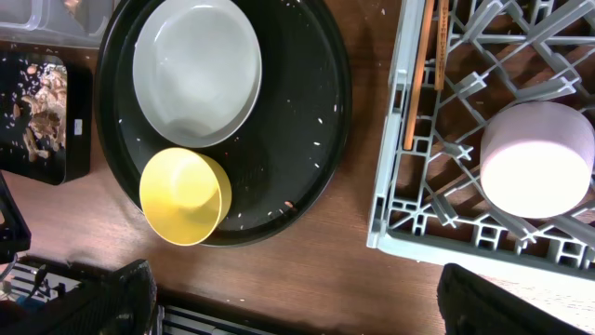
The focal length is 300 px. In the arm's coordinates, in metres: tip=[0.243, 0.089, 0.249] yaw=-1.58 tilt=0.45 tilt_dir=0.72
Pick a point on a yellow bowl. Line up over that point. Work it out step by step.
Yellow bowl: pixel (184, 180)
Spot straight below the gripper: (366, 176)
Gap right in the picture ≈ -0.241 m
Gap up in the picture ≈ -0.017 m
Picture right, in the arm's axes = (cos(yaw), sin(yaw)) = (cos(-1.58), sin(-1.58)) = (-0.009, -1.000)
Picture up, in the arm's axes = (-sin(yaw), cos(yaw)) = (1.000, -0.009)
Move = gap right * picture right + gap up * picture up = -0.241 * (-0.009, -1.000) + (-0.017) * (1.000, -0.009) = (-0.015, 0.241) m
Target = tip + move = (0.243, 0.089) + (-0.015, 0.241) = (0.228, 0.330) m
Distance to move = sqrt((-0.015)^2 + 0.241^2) = 0.241 m
Lined up already (within 0.02 m)? 0.241 >= 0.02, so no
